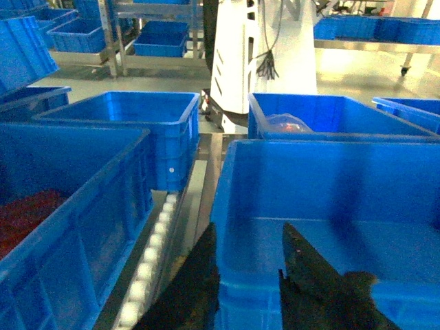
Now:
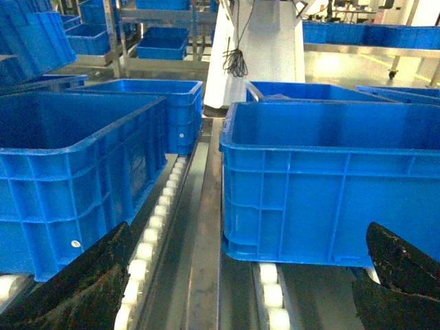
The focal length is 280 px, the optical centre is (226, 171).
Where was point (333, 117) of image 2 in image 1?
[354, 158]
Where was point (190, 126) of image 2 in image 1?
[182, 158]
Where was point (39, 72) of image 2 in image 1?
[10, 90]
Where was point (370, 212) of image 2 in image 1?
out of view
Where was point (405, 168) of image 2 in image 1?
out of view
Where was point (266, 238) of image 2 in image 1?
out of view
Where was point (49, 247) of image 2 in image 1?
out of view
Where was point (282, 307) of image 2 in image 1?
out of view
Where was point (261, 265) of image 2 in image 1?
out of view
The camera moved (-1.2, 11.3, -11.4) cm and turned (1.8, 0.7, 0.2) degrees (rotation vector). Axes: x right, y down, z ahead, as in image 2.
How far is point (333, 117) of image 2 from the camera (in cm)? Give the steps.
Match in image 1: (354, 158)
Lens distortion: small
Without the rotation = (354, 158) rotated by (-1.8, -0.7, -0.2) degrees = (350, 166)
Parallax in y = 166 - 117 = 49 px
Pixels from centre = 166 - 171 = -5 px
Depth = (focal length × move down - pixels from centre × move ahead) / parallax = (280 × 11.3 - (-5) × (-11.4)) / 49 = (3164 - 57) / 49 = 3107 / 49 = 63.4 cm
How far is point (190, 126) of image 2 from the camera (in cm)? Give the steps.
Match in image 1: (182, 158)
Lens distortion: small
Without the rotation = (182, 158) rotated by (-1.8, -0.7, -0.2) degrees = (179, 167)
Parallax in y = 167 - 126 = 41 px
Pixels from centre = 167 - 171 = -4 px
Depth = (focal length × move down - pixels from centre × move ahead) / parallax = (280 × 11.3 - (-4) × (-11.4)) / 41 = (3164 - 45.6) / 41 = 3118.4 / 41 = 76.1 cm
